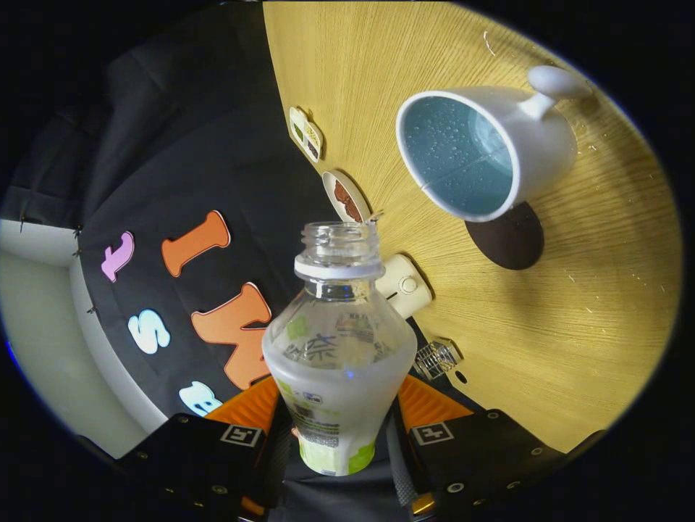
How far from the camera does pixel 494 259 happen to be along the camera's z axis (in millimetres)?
222

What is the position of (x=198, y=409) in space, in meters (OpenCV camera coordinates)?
(-0.589, 0.673, 0.621)

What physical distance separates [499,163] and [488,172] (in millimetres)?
16

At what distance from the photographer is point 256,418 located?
3.04 inches

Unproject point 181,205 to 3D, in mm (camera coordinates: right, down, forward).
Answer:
(-604, -242, 694)

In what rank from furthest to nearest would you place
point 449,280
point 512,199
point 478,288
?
point 449,280 → point 478,288 → point 512,199

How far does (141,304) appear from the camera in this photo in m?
0.649

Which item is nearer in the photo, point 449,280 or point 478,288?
point 478,288

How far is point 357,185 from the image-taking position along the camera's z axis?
1.482 ft

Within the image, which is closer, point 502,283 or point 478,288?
point 502,283

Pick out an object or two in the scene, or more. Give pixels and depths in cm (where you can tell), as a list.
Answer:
- cup [524,156]
- table [594,289]
- bottle [337,363]: 7.3 cm

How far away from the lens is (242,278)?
681mm

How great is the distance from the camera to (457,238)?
0.892ft

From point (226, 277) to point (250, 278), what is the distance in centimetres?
8.1

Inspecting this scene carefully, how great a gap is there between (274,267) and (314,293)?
637 millimetres

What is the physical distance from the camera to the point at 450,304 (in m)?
0.391

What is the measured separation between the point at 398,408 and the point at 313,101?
1.628 feet

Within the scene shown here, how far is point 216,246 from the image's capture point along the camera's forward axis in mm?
687
